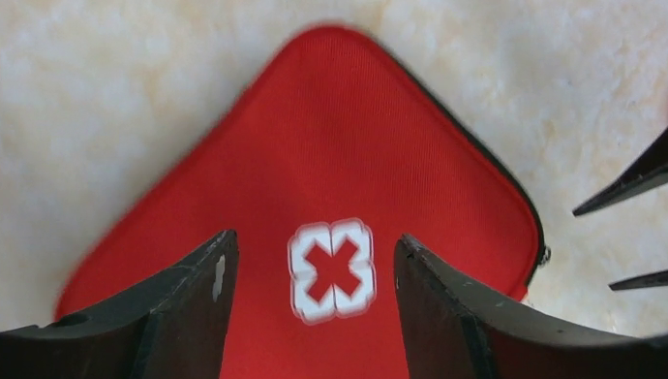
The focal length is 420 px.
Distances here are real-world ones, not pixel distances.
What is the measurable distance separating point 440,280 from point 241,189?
0.161 metres

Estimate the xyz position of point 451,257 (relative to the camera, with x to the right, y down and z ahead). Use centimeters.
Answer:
(7.5, 4.4, 27.3)

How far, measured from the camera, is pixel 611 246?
17.02 inches

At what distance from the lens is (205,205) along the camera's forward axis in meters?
0.232

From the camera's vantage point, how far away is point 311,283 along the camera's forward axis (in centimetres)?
24.5

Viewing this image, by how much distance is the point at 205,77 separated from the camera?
334 mm

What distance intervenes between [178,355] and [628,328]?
0.483 metres

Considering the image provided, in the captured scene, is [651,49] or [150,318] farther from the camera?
[651,49]

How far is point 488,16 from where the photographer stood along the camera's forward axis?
41.9 cm

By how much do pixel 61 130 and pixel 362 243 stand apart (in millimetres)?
237

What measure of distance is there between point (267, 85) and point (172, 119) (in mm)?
118

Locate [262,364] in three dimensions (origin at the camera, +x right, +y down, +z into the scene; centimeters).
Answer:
(-4.0, 9.9, 23.3)

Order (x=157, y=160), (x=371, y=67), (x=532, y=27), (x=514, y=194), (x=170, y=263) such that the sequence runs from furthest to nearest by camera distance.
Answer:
(x=532, y=27) > (x=157, y=160) > (x=514, y=194) > (x=371, y=67) > (x=170, y=263)

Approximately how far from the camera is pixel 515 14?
1.407 ft

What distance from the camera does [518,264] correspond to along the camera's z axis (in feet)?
0.937

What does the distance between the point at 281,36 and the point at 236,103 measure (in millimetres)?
139

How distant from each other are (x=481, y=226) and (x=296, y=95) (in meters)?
0.147

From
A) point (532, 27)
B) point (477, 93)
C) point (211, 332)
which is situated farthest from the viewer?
point (532, 27)

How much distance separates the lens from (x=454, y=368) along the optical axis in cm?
8.5

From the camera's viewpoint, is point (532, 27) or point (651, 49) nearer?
point (532, 27)

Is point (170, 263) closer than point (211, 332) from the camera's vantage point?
No

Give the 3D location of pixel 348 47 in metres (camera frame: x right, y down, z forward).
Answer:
(0.008, -0.087, 0.259)

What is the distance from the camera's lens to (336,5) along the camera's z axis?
0.373 meters
